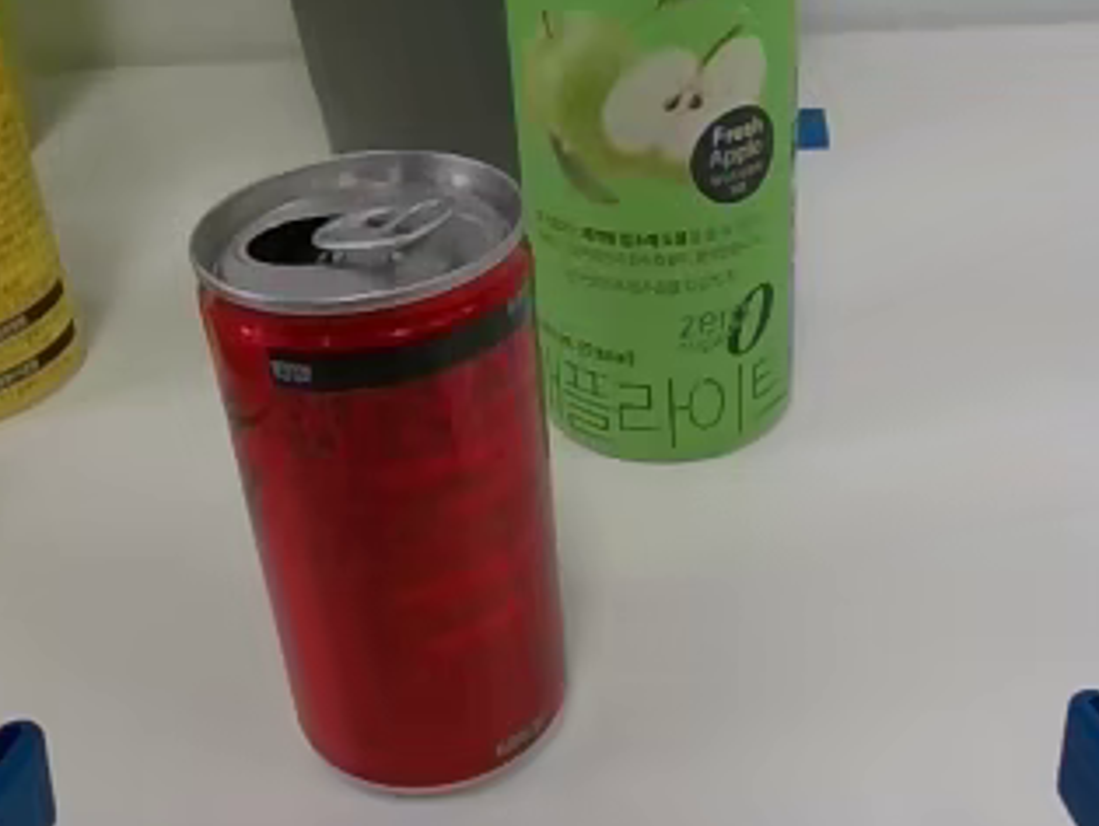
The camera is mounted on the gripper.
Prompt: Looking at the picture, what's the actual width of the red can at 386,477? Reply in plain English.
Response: It's about 2 inches across.

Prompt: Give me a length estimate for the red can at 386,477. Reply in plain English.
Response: It measures roughly 4 inches.

